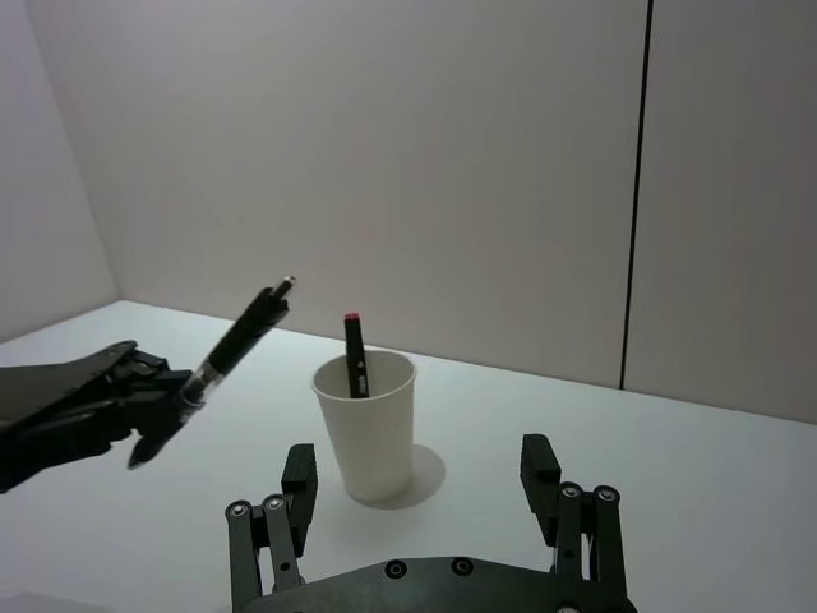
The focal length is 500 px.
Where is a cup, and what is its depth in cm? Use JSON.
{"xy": [370, 428], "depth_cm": 39.8}
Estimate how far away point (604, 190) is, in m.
0.499
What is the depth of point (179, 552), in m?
0.412
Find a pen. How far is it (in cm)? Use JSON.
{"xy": [355, 354], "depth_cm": 44.9}
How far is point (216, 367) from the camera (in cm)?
20.2
